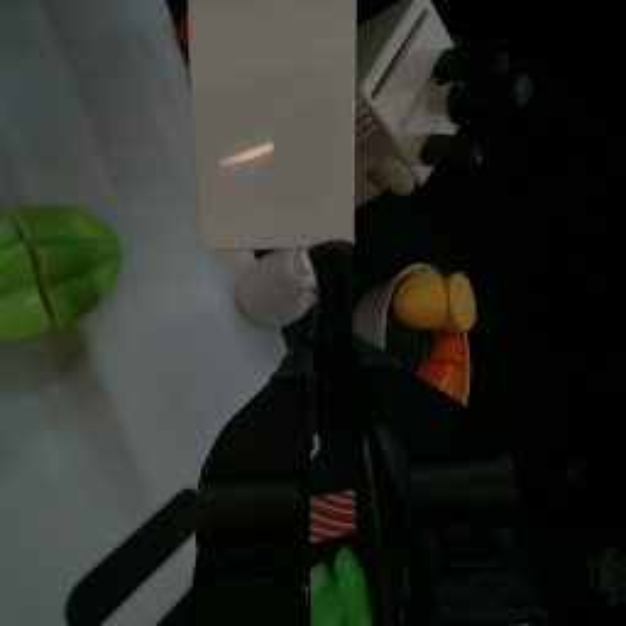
- distance from camera to point 121,333: 24 centimetres
- point 157,446 z distance from camera: 24 centimetres
- camera-to-point 125,223 distance: 25 centimetres
- point 382,316 minus point 130,243 depth: 5 centimetres
- closer to viewer point 421,541 vs point 226,294: point 421,541
- est. distance point 226,294 to point 382,316: 12 centimetres
- dist point 125,223 to point 421,541: 24 centimetres
